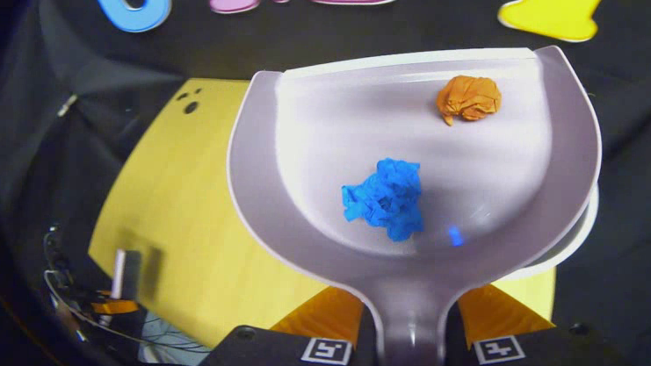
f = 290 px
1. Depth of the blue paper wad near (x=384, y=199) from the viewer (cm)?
15.4 cm
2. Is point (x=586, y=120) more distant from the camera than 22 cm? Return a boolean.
false
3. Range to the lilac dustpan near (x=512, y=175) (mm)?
127 mm
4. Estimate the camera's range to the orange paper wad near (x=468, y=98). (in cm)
13.1 cm
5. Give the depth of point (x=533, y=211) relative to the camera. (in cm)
11.2 cm
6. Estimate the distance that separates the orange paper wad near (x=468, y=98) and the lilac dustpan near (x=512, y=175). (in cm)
5.5 cm
